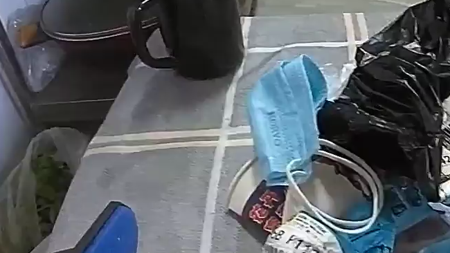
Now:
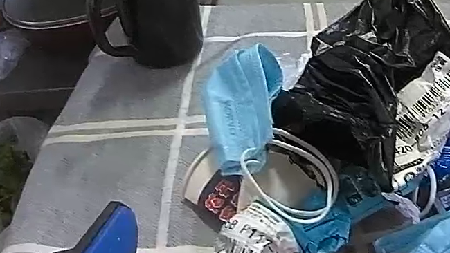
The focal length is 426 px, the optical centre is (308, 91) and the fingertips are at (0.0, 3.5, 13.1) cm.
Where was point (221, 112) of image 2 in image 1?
[266, 123]
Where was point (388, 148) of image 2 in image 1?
[435, 158]
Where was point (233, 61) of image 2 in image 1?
[278, 73]
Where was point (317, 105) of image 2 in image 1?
[363, 115]
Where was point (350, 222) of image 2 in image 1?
[395, 232]
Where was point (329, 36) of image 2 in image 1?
[373, 46]
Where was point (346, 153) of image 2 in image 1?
[391, 163]
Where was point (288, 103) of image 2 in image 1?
[333, 114]
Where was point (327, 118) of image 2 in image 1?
[374, 129]
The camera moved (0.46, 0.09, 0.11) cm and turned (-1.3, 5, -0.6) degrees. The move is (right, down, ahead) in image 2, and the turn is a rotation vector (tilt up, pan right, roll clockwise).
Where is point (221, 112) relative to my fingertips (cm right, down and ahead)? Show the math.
Same point in image 1: (266, 123)
Lens distortion: small
Corrected for the turn = (266, 123) rotated by (1.3, -5, 0.6) degrees = (228, 113)
Parallax in x = 228 - 221 = 7 px, too small to triangulate
Depth by eye ≈ 26.7 cm
Right of the camera = (x - centre x) × depth / focal length = (221 - 308) × 26.7 / 426 = -5.5 cm
Down from the camera = (y - centre y) × depth / focal length = (112 - 91) × 26.7 / 426 = 1.3 cm
Offset = (right, down, depth) - fingertips = (-5.5, 1.3, 26.7) - (0.0, 3.5, 13.1) = (-5.5, -2.2, 13.6) cm
If I closed now, would that point be between the fingertips? no
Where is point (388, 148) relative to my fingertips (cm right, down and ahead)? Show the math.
Same point in image 1: (435, 158)
Lens distortion: small
Corrected for the turn = (435, 158) rotated by (1.3, -5, 0.6) degrees = (394, 148)
Parallax in x = 394 - 388 = 6 px, too small to triangulate
Depth by eye ≈ 19.6 cm
Right of the camera = (x - centre x) × depth / focal length = (388 - 308) × 19.6 / 426 = 3.7 cm
Down from the camera = (y - centre y) × depth / focal length = (148 - 91) × 19.6 / 426 = 2.6 cm
Offset = (right, down, depth) - fingertips = (3.7, 2.6, 19.6) - (0.0, 3.5, 13.1) = (3.7, -0.9, 6.5) cm
If I closed now, would that point be between the fingertips? no
